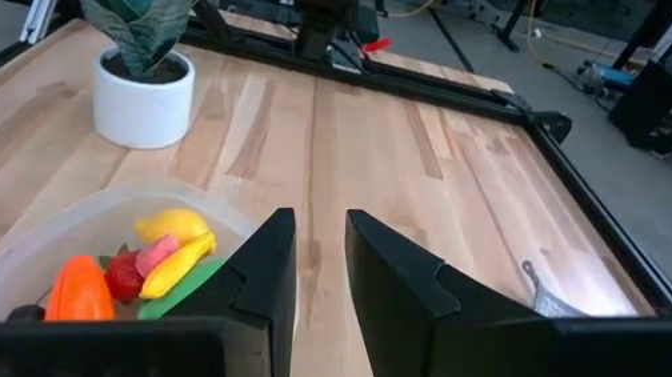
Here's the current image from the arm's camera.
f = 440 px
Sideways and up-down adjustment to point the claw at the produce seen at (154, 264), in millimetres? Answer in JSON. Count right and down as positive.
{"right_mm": -98, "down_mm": 109}

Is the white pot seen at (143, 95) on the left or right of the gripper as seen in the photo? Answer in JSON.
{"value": "left"}

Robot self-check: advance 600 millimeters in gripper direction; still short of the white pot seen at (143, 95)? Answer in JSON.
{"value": false}

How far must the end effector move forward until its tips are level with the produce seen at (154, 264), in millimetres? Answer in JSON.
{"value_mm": 140}

